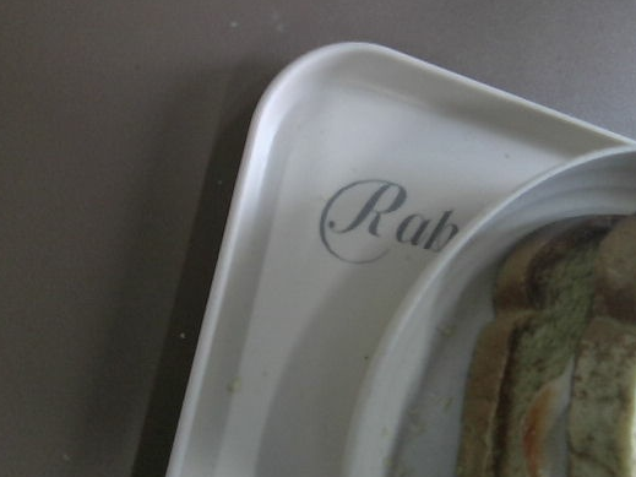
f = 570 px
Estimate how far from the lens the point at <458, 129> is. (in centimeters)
Around 20.1 cm.

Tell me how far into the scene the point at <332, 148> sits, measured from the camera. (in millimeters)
I'd estimate 186 mm.

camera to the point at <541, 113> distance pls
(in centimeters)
Its depth is about 20.7 cm.

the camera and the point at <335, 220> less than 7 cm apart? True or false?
False.

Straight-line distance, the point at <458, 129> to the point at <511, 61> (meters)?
Best guess: 0.035 m.

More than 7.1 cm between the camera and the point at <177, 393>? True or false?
True.

